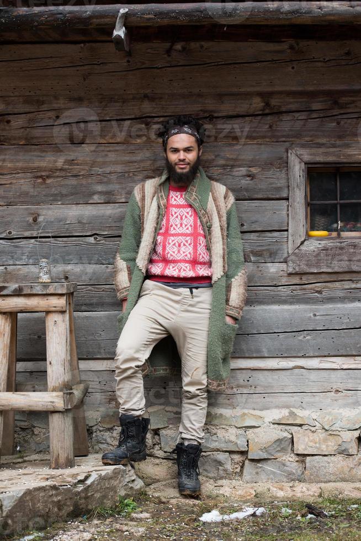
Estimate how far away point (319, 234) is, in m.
4.375
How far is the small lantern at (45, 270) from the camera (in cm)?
405.5
